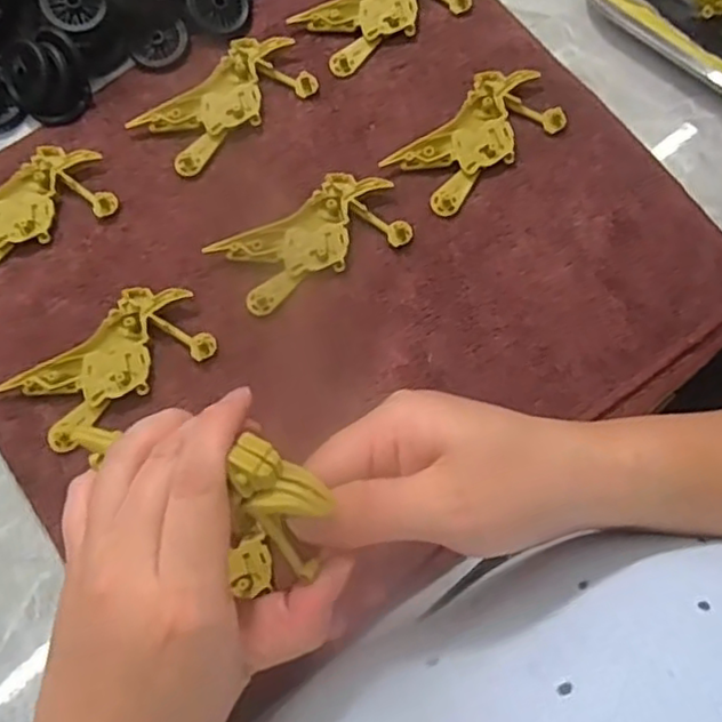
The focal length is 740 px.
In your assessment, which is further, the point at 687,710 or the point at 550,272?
the point at 550,272

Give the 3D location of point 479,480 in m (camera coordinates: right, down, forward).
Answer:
(0.040, 0.040, 0.255)

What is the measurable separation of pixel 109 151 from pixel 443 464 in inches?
11.70

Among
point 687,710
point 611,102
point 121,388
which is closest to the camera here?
point 687,710

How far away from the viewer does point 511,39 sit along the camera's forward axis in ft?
1.47

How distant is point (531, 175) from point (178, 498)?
286 mm

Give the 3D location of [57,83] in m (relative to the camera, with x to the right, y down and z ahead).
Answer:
(-0.176, -0.161, 0.426)

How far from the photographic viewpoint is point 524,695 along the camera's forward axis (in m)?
0.25

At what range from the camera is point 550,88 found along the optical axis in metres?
0.44

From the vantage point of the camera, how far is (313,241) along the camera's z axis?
409 mm

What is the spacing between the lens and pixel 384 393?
1.298 ft

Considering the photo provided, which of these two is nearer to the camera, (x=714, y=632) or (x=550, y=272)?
(x=714, y=632)

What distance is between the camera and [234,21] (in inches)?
17.60

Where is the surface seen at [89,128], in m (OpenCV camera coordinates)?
(-0.163, -0.140, 0.441)

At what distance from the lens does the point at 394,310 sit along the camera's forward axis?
1.329 feet

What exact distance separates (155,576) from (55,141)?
30.7 cm

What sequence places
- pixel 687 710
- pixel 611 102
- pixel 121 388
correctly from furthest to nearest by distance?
pixel 611 102, pixel 121 388, pixel 687 710

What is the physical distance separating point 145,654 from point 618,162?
357 millimetres

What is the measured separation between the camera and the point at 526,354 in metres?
0.40

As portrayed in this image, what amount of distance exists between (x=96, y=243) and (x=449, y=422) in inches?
10.20

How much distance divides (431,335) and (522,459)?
149 mm

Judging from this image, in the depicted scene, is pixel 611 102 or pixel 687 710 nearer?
pixel 687 710

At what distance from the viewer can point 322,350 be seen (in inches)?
15.82
